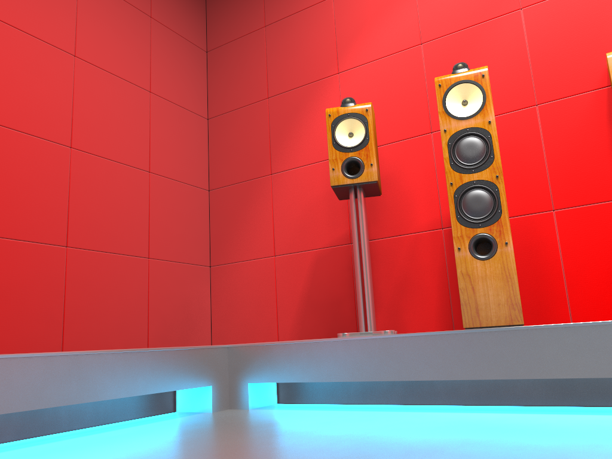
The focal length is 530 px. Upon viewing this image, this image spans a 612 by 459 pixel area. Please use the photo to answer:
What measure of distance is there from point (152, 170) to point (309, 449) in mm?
2221

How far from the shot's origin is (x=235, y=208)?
130 inches

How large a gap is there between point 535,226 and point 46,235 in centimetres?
221

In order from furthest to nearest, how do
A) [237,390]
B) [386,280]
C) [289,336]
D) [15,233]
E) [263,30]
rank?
[263,30]
[289,336]
[386,280]
[15,233]
[237,390]

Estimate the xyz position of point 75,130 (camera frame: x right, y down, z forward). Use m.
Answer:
(-1.16, -0.50, 2.66)

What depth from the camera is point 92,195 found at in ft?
8.80

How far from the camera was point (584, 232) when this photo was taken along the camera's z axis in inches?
88.5

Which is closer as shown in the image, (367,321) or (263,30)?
(367,321)

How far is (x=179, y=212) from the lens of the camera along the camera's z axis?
319 centimetres

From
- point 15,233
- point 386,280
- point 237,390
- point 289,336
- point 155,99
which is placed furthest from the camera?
point 155,99

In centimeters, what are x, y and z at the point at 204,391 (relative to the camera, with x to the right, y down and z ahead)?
(-40, 63, 207)

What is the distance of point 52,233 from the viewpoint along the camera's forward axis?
246 cm

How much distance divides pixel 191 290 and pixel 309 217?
0.85 meters

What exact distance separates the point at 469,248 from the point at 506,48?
1.18 m

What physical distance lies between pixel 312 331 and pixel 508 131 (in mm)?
1421

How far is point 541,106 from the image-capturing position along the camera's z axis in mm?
2422

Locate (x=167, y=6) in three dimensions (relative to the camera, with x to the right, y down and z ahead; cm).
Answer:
(-89, -143, 340)

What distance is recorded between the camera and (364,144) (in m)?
2.28

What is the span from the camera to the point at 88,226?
8.65ft

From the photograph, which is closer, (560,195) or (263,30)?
(560,195)

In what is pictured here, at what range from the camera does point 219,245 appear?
3333mm

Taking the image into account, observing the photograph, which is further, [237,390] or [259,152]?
[259,152]

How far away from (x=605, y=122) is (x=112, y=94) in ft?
8.00
